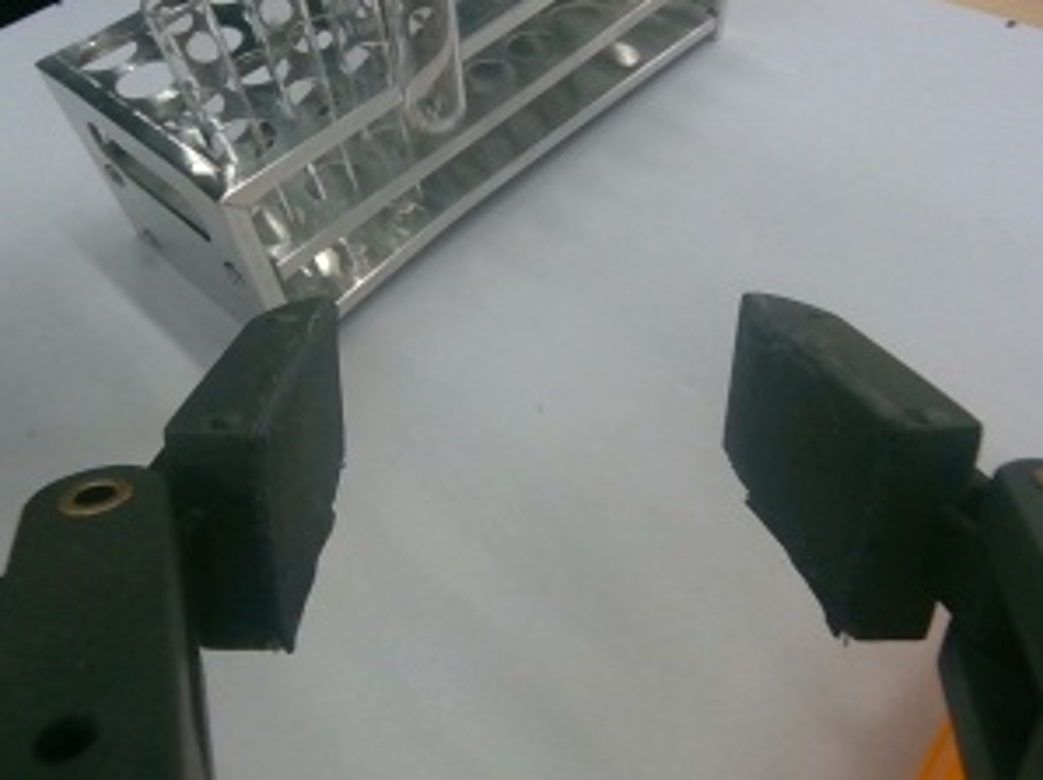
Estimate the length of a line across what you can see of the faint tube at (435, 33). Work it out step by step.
True size ≈ 1.7 cm
Endpoints: (398, 38), (457, 31)
Apparent size = √((457 − 398)² + (38 − 31)²) = 59 px
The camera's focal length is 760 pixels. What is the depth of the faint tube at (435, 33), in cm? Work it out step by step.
Distance = focal length × true size ÷ apparent size = 760 × 1.7 ÷ 59 = 21.9 cm
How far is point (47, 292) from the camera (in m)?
0.278
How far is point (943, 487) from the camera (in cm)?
7.4
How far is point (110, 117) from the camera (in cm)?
21.7
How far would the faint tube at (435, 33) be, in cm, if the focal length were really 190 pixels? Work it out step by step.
Distance = focal length × true size ÷ apparent size = 190 × 1.7 ÷ 59 = 5.5 cm
